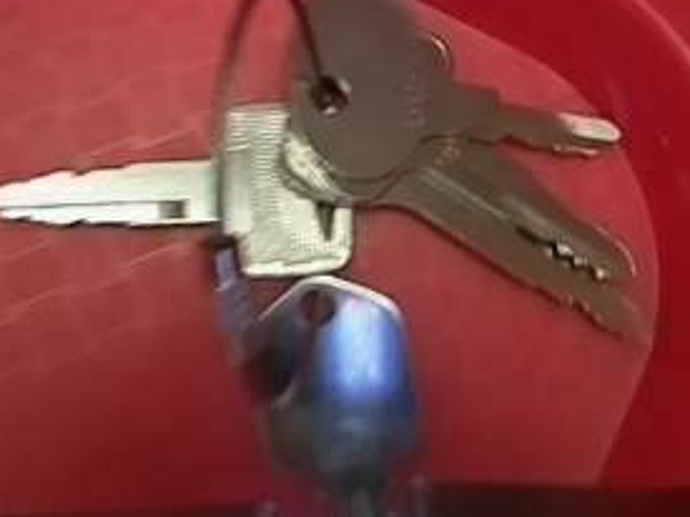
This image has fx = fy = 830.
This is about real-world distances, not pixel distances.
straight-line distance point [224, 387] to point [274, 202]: 2.9 cm
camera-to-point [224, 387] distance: 12.7 cm
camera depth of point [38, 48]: 12.3 cm
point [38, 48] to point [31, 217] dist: 2.6 cm
